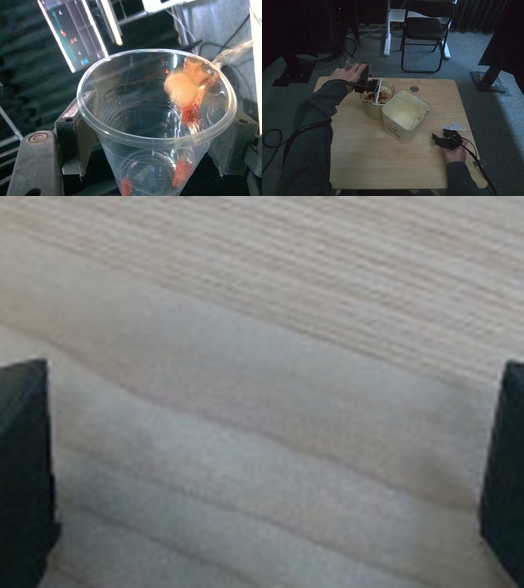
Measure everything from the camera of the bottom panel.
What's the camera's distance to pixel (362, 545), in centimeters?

The camera is 10.8 cm from pixel (362, 545).

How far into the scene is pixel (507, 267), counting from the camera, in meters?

About 0.133 m from the camera.

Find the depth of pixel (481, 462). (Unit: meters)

About 0.115 m from the camera.

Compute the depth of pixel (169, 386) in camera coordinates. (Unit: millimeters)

118 mm from the camera.

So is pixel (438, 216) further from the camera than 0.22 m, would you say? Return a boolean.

False

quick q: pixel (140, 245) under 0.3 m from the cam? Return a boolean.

True

